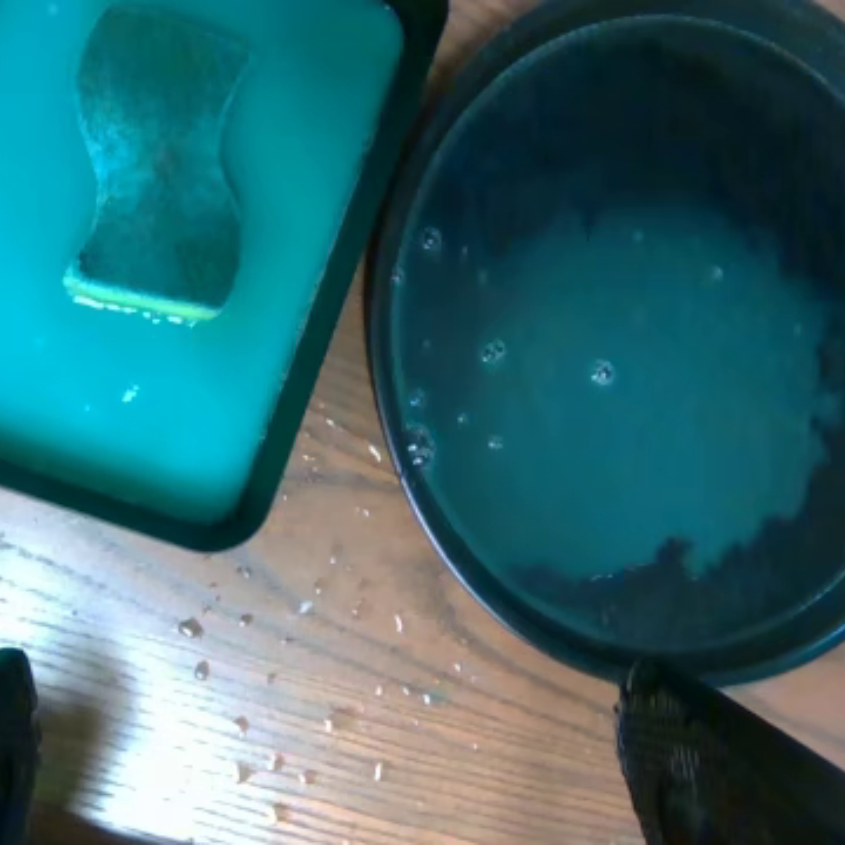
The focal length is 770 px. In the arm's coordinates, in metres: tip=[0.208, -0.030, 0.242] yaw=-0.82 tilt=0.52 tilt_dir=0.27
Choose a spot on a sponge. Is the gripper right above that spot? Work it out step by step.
Sponge: at (156, 191)
Spot straight below the gripper: (181, 500)
Gap right in the picture ~ -0.013 m
Gap up in the picture ~ 0.128 m
Picture right, in the arm's axes = (cos(yaw), sin(yaw)) = (cos(-0.82), sin(-0.82)) = (0.682, -0.731)
Picture up, in the arm's axes = (-sin(yaw), cos(yaw)) = (0.731, 0.682)
Move = gap right * picture right + gap up * picture up = -0.013 * (0.682, -0.731) + 0.128 * (0.731, 0.682) = (0.085, 0.097) m
New position = tip + move = (0.208, -0.030) + (0.085, 0.097) = (0.293, 0.067) m
Distance to move = sqrt(0.085**2 + 0.097**2) = 0.129 m
Lined up (within 0.02 m)? 0.129 >= 0.02, so no
